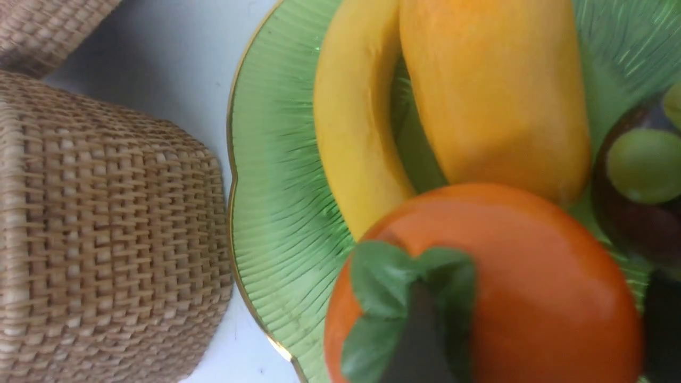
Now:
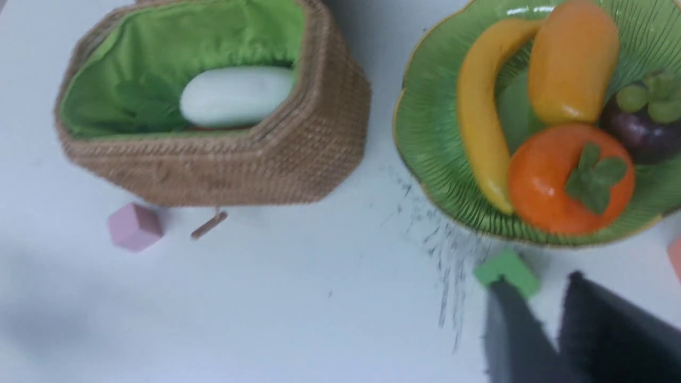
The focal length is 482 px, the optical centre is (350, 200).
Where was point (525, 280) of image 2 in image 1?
out of view
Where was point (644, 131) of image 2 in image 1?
out of view
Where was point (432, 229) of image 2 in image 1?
out of view
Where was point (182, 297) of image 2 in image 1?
out of view
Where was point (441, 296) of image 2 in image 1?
out of view
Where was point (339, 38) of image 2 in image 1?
[61, 150]
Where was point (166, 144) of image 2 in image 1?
out of view
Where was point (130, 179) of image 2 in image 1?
out of view
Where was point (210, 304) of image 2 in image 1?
out of view
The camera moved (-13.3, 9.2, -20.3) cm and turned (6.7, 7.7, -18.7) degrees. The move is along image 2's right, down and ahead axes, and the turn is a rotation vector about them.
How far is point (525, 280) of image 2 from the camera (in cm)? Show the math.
Match in image 1: out of view, so can't triangulate
Depth ≈ 34.9 cm
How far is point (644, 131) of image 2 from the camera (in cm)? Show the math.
Match in image 1: out of view, so can't triangulate
Depth ≈ 33.7 cm
